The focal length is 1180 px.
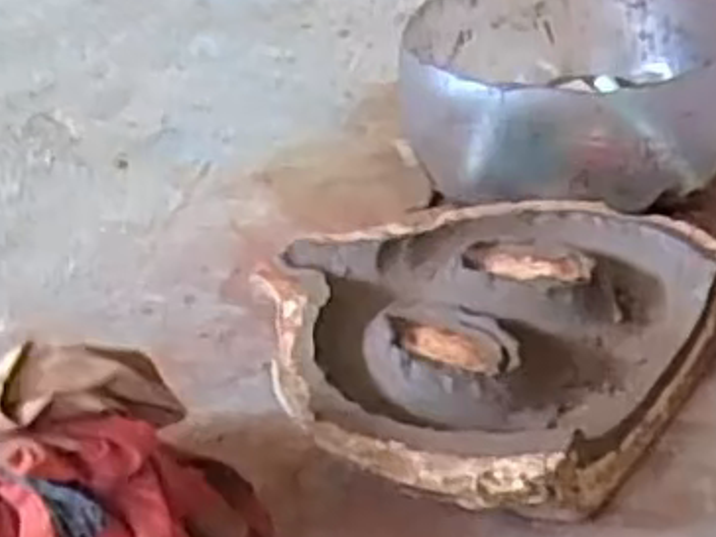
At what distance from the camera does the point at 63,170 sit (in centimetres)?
99.1

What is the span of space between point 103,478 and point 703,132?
0.451 m

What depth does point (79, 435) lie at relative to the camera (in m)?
0.526

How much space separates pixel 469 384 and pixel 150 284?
11.67 inches

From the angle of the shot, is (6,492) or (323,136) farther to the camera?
(323,136)

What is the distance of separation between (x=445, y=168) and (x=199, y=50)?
43.1 cm

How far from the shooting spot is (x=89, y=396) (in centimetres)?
53.4

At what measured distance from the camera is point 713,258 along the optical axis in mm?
684

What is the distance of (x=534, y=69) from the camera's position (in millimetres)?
963

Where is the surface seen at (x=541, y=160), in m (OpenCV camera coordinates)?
(0.119, -0.070, 0.767)

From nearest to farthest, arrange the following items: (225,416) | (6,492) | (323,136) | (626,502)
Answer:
(6,492), (626,502), (225,416), (323,136)

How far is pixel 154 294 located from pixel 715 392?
1.249ft

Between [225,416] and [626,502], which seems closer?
[626,502]

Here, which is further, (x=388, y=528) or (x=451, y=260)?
(x=451, y=260)

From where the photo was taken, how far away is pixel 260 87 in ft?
3.629

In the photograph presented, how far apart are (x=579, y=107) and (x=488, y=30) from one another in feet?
0.687

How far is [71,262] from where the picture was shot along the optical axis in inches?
34.08

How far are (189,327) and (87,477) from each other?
0.856ft

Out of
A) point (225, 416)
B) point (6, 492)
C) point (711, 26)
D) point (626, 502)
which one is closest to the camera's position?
point (6, 492)

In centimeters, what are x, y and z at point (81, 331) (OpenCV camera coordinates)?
(-18.9, 4.3, 80.0)

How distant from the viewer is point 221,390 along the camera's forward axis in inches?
28.53

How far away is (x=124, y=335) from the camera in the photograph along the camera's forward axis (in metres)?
0.791

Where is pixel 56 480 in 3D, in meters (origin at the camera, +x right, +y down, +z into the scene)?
(-0.137, 0.096, 0.528)
